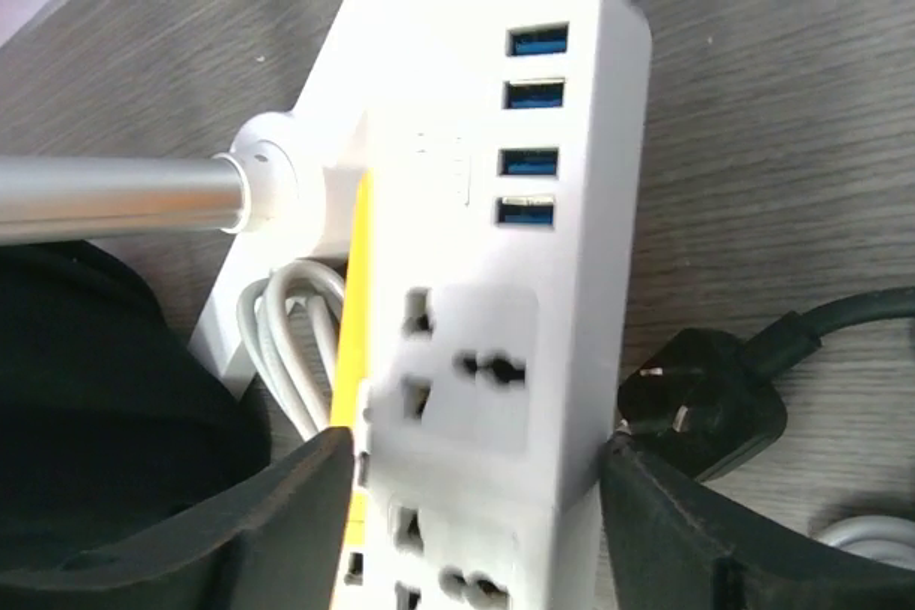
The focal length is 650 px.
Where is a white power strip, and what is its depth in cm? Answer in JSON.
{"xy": [513, 78], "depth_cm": 11.7}
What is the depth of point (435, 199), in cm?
12.8
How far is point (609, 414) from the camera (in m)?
0.137
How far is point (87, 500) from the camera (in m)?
0.233
